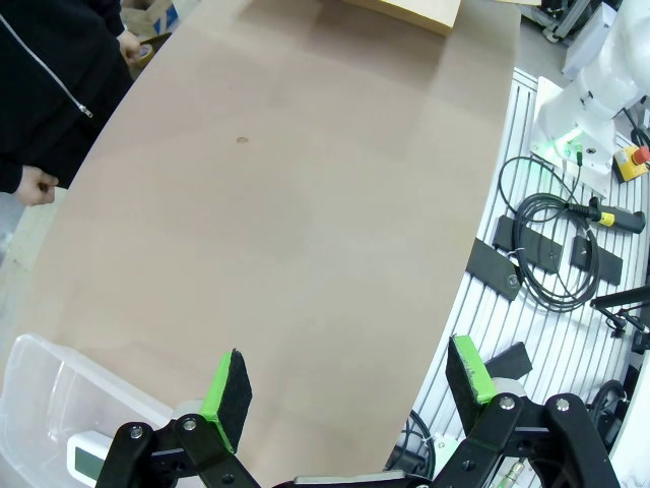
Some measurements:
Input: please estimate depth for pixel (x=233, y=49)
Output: 54.2 cm
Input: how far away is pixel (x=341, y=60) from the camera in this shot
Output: 54.1 cm
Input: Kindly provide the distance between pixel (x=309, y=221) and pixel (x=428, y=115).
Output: 24.8 cm
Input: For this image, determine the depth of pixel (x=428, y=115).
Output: 52.3 cm
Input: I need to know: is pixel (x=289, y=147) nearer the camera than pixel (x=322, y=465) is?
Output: No
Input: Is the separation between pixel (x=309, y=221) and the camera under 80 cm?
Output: Yes
